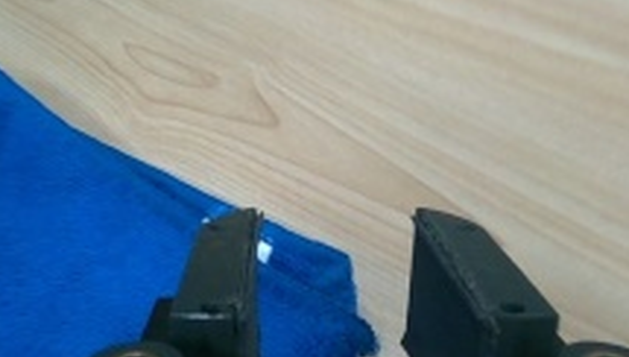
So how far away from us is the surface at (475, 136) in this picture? 18.8 centimetres
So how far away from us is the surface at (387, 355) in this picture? 15.0 centimetres
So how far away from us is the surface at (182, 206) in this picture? 16.8 centimetres
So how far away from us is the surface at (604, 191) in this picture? 17.7 centimetres
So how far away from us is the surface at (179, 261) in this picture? 15.8 centimetres
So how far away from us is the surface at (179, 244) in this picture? 16.1 centimetres
